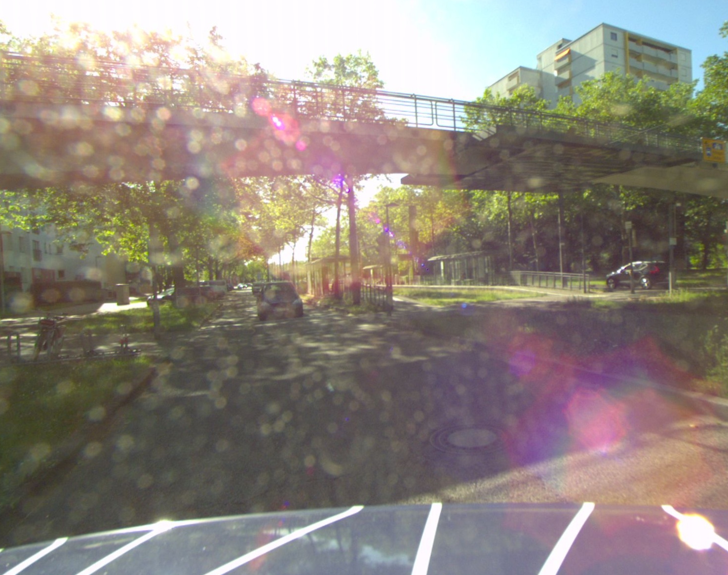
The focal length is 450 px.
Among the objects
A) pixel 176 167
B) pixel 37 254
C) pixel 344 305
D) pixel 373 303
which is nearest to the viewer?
pixel 176 167

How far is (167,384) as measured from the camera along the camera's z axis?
870cm

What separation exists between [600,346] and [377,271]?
57371 millimetres

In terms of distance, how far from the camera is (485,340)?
9.16 metres

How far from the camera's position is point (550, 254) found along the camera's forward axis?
55.8 m

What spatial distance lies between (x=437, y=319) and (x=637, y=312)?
618cm

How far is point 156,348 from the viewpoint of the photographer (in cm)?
1359

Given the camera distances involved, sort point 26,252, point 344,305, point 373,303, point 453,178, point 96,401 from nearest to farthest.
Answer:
point 96,401 < point 453,178 < point 373,303 < point 344,305 < point 26,252

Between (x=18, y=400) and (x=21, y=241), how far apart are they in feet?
156

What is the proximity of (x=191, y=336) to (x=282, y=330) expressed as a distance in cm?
303

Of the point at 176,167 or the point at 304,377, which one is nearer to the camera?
the point at 304,377

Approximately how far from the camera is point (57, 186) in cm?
1205

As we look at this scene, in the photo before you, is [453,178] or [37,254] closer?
[453,178]

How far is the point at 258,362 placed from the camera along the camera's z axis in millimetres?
10089

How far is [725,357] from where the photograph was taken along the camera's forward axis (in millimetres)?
5097

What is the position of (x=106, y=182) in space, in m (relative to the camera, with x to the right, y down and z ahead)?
(-6.14, -2.59, 12.29)

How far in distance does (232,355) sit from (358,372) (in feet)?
14.7

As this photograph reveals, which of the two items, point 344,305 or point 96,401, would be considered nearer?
point 96,401

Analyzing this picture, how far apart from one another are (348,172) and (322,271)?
15733mm

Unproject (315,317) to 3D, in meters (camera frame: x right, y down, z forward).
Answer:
(-1.83, 1.25, 19.81)

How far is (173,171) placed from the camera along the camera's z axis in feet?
38.9

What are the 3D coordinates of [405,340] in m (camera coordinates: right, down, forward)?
(1.14, 1.30, 11.09)

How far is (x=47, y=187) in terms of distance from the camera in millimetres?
12031
